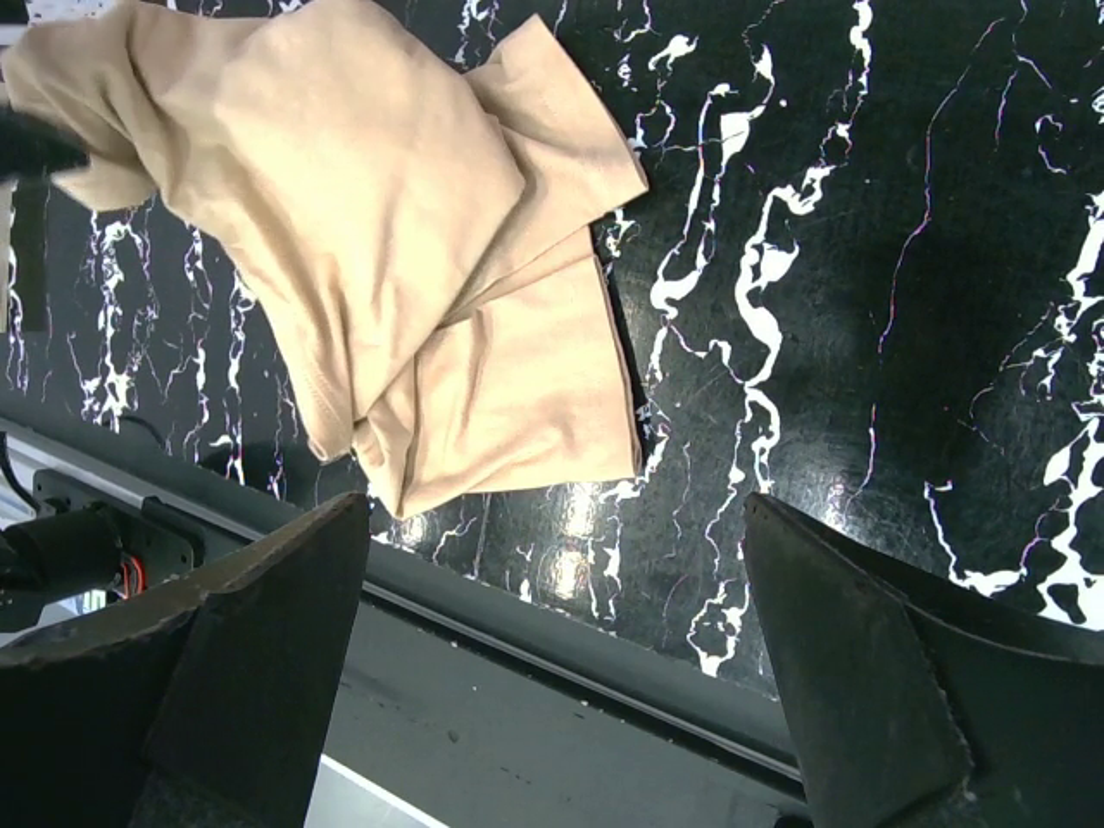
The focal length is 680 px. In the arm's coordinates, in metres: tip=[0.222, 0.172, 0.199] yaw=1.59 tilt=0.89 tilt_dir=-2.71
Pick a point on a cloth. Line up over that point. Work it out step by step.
Cloth: pixel (401, 202)
Going straight down, the gripper lands at: (733, 434)
Gap right in the picture ≈ -0.143 m
Gap up in the picture ≈ 0.109 m
Picture right, in the arm's axes = (cos(yaw), sin(yaw)) = (cos(1.59), sin(1.59)) = (-0.019, 1.000)
Picture up, in the arm's axes = (-sin(yaw), cos(yaw)) = (-1.000, -0.019)
Move = gap right × picture right + gap up × picture up = -0.143 × (-0.019, 1.000) + 0.109 × (-1.000, -0.019) = (-0.106, -0.145) m
New position = tip + move = (0.222, 0.172) + (-0.106, -0.145) = (0.116, 0.027) m
Distance to move = √((-0.106)² + (-0.145)²) = 0.180 m
Lined up before moving (within 0.02 m)? 0.180 ≥ 0.02, so no
